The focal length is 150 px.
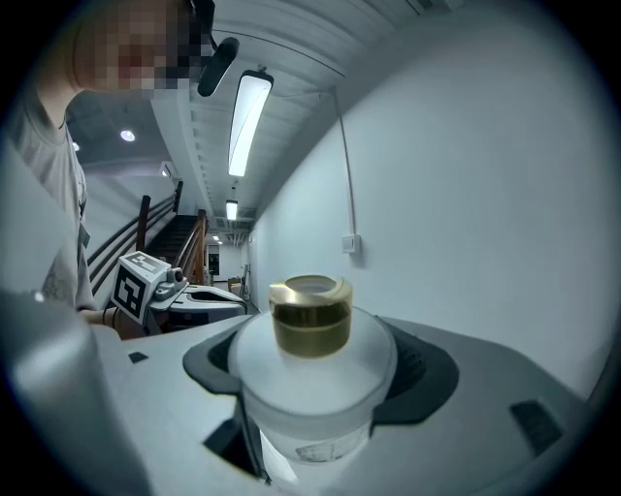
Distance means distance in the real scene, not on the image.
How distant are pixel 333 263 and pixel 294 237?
2.023 feet

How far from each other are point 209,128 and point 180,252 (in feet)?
5.185

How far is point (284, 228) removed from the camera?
1.626 m

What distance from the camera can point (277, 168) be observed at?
200.2cm

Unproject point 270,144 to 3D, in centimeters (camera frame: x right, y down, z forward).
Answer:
(-49.3, -122.2, 151.5)

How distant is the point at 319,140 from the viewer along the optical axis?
1.012 m

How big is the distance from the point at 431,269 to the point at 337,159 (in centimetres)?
79.9

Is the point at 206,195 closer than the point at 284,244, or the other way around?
the point at 284,244

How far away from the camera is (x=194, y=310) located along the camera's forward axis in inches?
6.19

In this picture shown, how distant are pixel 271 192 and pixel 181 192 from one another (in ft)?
15.693

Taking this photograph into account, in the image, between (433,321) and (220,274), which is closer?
(433,321)

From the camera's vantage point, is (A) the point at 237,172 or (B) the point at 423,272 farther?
(A) the point at 237,172

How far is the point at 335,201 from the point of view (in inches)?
33.80

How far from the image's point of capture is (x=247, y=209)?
3.612 m

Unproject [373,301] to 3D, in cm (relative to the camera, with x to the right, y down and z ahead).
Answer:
(27.8, 24.9, 61.1)

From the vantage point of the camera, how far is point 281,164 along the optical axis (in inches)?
71.24

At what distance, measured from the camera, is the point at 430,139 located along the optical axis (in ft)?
1.220

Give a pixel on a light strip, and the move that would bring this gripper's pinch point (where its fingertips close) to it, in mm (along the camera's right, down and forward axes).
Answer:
[246,120], offset (-454, -958, 700)

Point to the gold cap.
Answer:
(311,317)
